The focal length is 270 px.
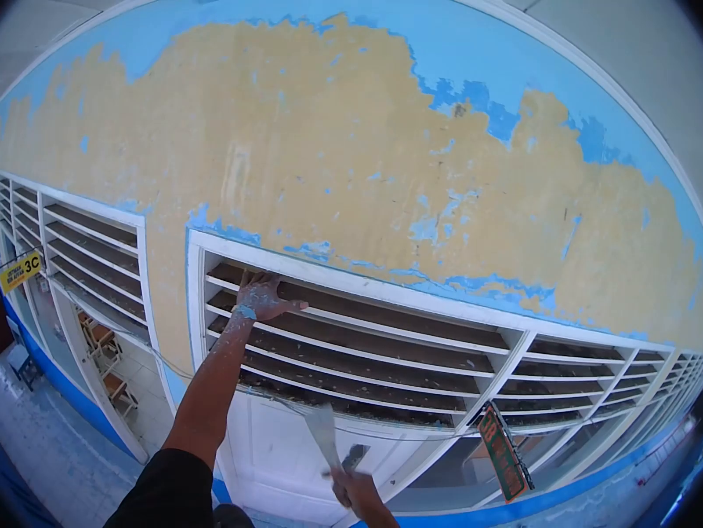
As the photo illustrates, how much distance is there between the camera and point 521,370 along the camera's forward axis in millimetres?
634

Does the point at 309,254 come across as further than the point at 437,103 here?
Yes

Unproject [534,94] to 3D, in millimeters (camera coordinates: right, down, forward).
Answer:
(374, -338, 369)

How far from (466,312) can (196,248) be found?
2.061ft

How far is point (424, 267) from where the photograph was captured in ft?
1.69

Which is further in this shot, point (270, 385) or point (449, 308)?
point (270, 385)

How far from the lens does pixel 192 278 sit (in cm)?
57.7

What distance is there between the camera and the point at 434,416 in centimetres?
76.8

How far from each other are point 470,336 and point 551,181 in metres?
0.42

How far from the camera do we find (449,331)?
63.7 cm

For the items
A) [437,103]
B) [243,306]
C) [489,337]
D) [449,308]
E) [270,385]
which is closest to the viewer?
[437,103]

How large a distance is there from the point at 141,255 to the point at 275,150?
48.4 centimetres

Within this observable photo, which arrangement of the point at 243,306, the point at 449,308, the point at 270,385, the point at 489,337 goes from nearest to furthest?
the point at 243,306
the point at 449,308
the point at 489,337
the point at 270,385

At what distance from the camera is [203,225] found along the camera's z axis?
1.708ft

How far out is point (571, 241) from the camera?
46.9 centimetres

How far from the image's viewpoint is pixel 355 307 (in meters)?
0.64

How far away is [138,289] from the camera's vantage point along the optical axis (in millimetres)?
647

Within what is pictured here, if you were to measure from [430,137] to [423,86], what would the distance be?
3.85 inches

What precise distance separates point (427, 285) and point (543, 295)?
30.6 cm

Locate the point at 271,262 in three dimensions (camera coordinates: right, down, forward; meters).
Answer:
(-0.164, -0.003, 0.534)

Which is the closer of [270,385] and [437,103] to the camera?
[437,103]

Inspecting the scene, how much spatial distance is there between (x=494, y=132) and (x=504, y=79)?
12.0cm

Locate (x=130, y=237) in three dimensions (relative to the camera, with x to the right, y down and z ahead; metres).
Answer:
(-0.686, -0.075, 0.628)
